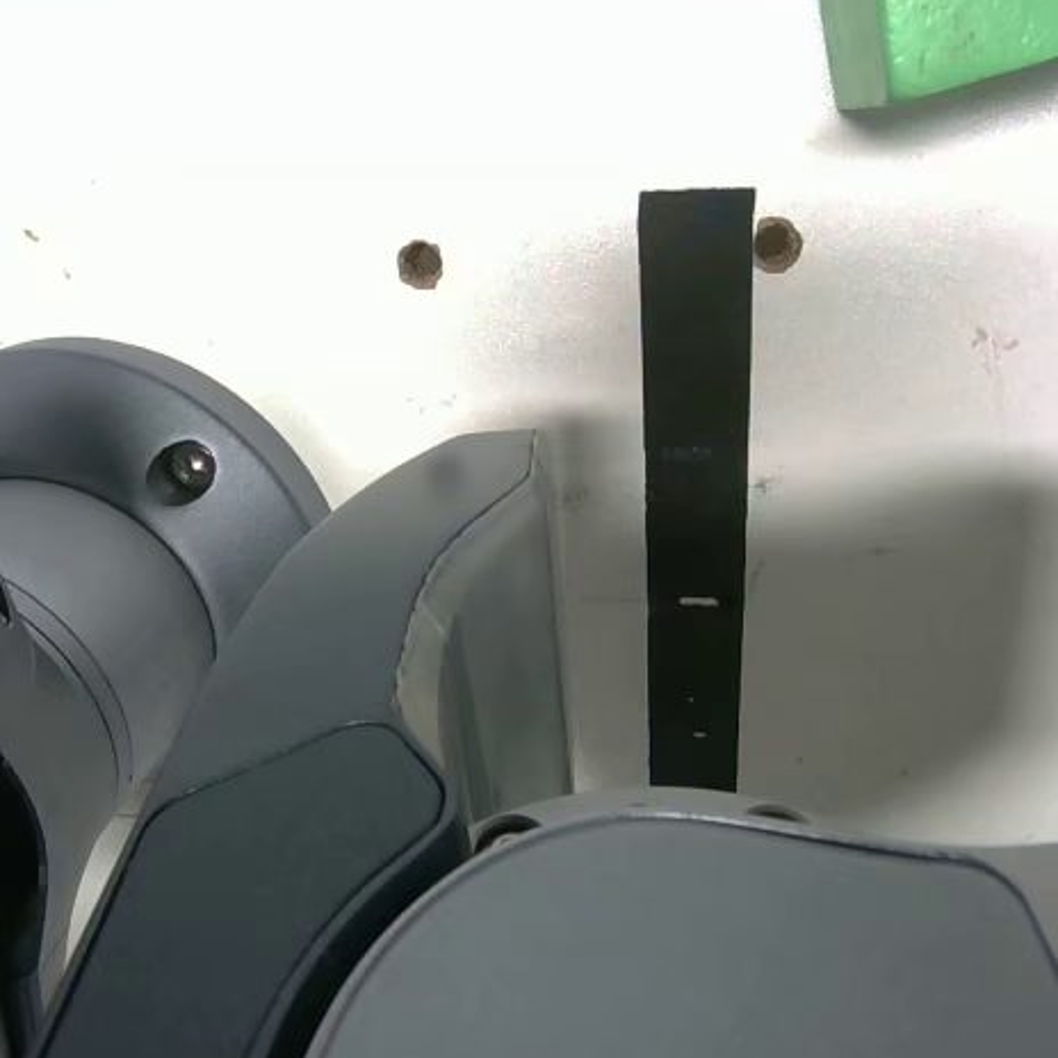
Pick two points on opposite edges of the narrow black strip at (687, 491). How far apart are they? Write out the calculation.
True size ≈ 2.0 cm
Opposite edges: (646, 491), (746, 491)
Size in pixels = 746 − 646 = 100 px
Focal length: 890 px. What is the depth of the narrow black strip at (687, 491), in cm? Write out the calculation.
Depth = focal length × true size / size in pixels = 890 × 2.0 / 100 = 17.8 cm
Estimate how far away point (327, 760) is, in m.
0.072
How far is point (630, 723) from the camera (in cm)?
20.1
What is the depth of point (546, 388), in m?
0.171
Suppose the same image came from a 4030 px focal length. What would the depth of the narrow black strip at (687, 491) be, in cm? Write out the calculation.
Depth = focal length × true size / size in pixels = 4030 × 2.0 / 100 = 80.6 cm
